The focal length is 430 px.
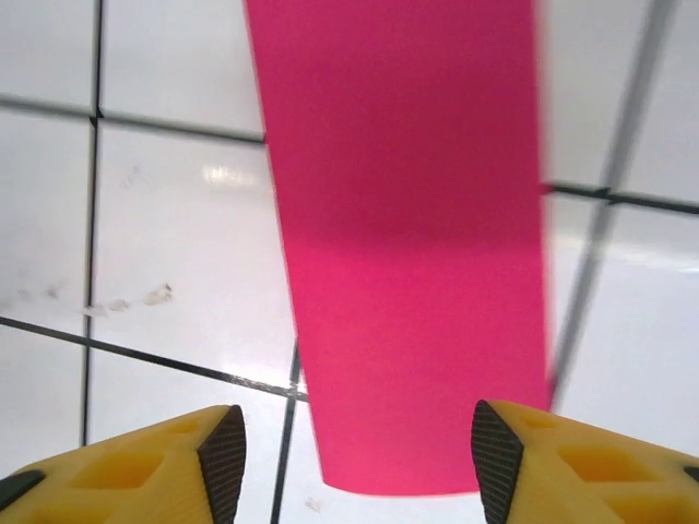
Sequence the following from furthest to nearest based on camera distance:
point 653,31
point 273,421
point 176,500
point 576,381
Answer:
point 273,421 > point 576,381 > point 653,31 > point 176,500

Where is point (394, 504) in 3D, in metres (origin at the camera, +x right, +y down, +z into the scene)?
(0.019, 0.101, 0.182)

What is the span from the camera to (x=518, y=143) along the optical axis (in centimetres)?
14.7

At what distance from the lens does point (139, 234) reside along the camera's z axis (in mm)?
183

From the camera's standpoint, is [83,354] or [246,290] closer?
[246,290]

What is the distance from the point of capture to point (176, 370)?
19.1cm

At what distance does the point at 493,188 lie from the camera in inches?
5.94

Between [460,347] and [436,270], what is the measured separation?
0.104ft

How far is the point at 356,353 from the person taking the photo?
0.17 m

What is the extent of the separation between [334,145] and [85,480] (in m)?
0.12

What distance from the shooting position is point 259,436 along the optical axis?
0.620ft

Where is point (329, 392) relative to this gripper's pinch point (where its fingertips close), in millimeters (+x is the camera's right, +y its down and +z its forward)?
(-10, 17, 84)

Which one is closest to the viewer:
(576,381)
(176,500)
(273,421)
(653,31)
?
(176,500)

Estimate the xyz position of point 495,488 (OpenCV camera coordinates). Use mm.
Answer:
(28, 42, 81)

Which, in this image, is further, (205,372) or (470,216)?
(205,372)

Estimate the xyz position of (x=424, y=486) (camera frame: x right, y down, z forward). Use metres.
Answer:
(0.031, 0.091, 0.177)

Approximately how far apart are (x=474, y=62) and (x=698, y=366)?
0.13m

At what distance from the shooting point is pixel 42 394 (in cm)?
20.9

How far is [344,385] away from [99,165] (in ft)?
0.45

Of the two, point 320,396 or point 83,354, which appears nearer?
point 320,396

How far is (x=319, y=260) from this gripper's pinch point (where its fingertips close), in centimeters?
8.2

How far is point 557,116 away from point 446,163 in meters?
0.04

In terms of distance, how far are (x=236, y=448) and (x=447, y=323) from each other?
9.6cm

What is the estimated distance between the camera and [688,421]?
0.506ft

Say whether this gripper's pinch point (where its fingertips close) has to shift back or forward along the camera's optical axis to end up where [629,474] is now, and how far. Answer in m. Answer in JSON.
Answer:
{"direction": "back", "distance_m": 0.029}

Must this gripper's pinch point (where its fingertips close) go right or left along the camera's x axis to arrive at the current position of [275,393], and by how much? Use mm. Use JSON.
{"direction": "left", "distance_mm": 33}

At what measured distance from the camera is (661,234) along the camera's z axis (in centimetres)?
14.5
